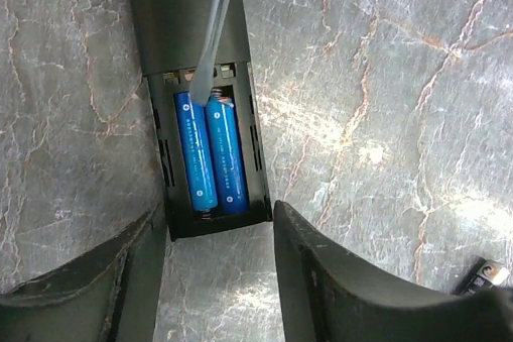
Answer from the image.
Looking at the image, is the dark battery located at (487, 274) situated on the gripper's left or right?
Right.
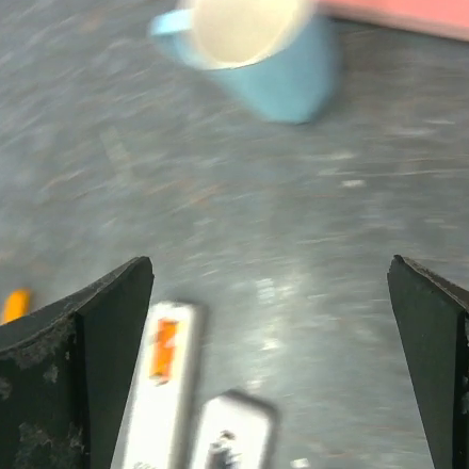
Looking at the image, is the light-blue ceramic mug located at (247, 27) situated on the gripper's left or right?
Left.
